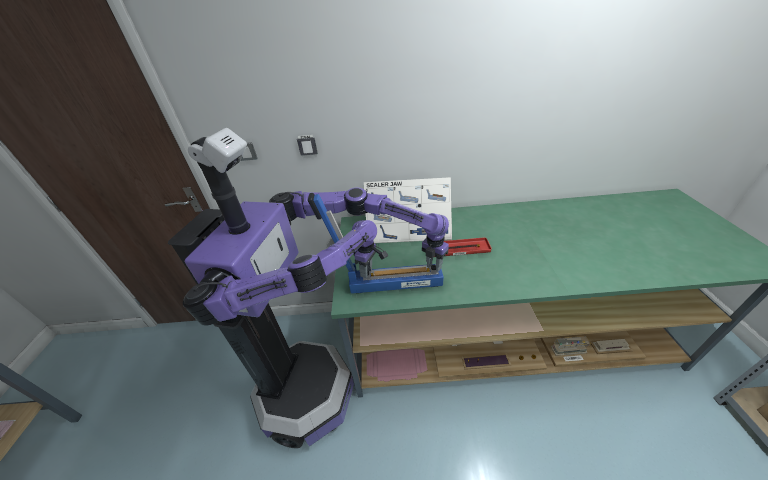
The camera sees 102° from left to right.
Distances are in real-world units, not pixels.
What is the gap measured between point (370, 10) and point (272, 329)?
1417 mm

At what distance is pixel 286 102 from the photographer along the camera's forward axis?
55.13 inches

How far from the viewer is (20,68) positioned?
4.181 feet

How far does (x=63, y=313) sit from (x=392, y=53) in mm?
2763

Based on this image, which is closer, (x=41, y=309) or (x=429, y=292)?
(x=429, y=292)

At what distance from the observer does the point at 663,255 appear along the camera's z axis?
53.89 inches

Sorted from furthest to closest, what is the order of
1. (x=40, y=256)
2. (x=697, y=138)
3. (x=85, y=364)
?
(x=85, y=364) > (x=40, y=256) > (x=697, y=138)

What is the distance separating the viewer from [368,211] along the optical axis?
125.2 cm

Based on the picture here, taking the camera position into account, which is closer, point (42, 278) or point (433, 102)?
point (433, 102)

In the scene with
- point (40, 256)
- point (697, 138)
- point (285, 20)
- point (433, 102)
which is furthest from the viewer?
point (40, 256)

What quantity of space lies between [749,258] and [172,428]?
2908 mm

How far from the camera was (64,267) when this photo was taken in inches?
76.13

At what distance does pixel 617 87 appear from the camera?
1.426m

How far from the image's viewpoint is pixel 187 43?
124.6cm

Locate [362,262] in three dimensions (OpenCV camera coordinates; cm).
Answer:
(-8.2, 8.6, 120.3)

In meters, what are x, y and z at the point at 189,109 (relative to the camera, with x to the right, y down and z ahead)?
(-0.868, -0.582, 1.400)

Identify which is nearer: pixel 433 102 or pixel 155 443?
pixel 433 102

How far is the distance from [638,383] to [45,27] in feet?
10.496

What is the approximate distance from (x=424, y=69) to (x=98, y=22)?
127.3 centimetres

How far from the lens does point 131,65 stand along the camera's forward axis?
4.219ft

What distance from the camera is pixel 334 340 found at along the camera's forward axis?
82.82 inches

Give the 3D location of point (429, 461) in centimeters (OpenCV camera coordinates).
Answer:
(22.2, 108.2, 153.2)

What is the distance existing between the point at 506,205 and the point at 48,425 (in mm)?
2898
